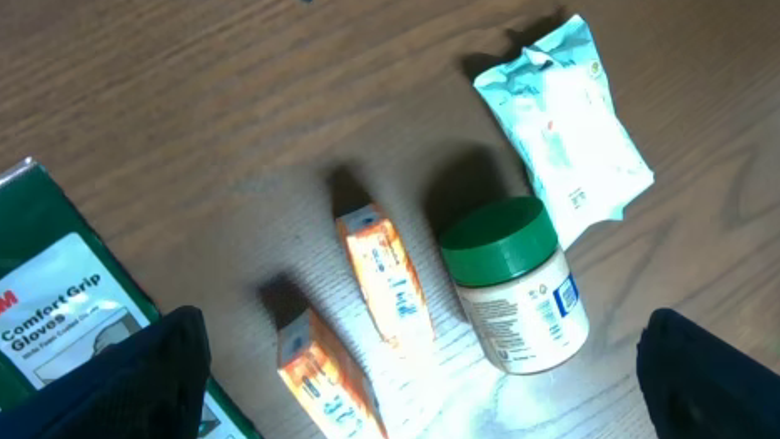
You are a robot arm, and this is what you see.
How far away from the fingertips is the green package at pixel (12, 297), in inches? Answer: roughly 11.0in
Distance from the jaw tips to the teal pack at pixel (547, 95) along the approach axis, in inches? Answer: 9.3in or so.
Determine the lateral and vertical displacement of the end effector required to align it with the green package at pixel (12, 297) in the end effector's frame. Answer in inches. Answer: The in-plane displacement from the gripper axis to the green package at pixel (12, 297) amounts to 8.2in to the left and 4.7in down.
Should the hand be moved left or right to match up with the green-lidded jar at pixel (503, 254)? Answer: Looks like right.
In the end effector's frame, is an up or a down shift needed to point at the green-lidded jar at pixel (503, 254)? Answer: In the gripper frame, pointing straight at the green-lidded jar at pixel (503, 254) requires the gripper to move down.
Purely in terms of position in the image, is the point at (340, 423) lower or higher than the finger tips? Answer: The point at (340, 423) is lower in the image.
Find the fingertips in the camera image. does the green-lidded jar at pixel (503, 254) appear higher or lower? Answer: The green-lidded jar at pixel (503, 254) is higher in the camera image.
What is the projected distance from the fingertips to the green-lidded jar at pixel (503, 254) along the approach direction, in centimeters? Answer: 16.2cm along the approach axis.
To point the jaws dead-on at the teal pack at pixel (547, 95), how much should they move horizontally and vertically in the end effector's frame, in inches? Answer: Aligning the claw with the teal pack at pixel (547, 95) in the gripper frame takes 3.0in to the right and 1.8in down.
